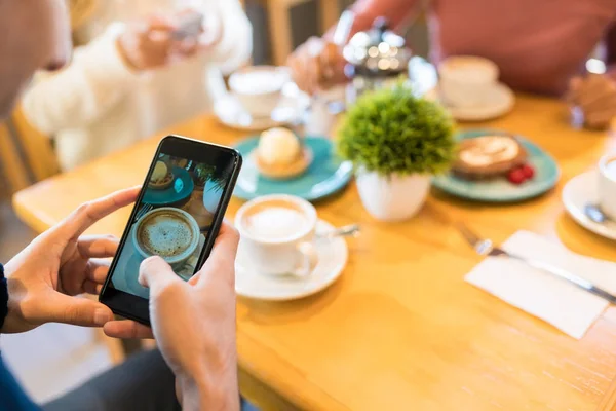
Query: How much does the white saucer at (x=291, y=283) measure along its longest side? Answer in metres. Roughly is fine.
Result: 0.15 m.
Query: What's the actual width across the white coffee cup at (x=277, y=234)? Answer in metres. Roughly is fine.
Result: 0.11 m.
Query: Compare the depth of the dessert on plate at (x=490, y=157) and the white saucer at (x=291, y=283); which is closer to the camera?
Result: The white saucer.
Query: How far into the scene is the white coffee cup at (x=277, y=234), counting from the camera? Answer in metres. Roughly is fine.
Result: 1.09 m.
